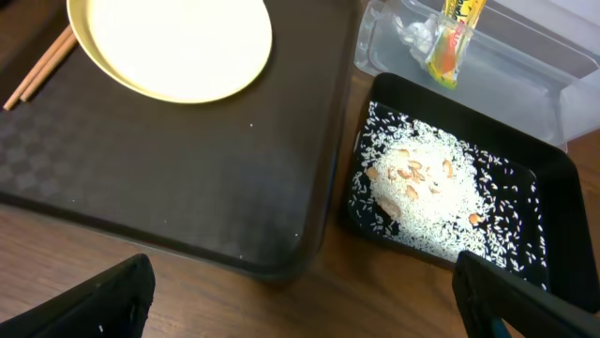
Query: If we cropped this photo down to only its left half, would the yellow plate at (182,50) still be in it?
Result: yes
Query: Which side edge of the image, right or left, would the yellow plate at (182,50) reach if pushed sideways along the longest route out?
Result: right
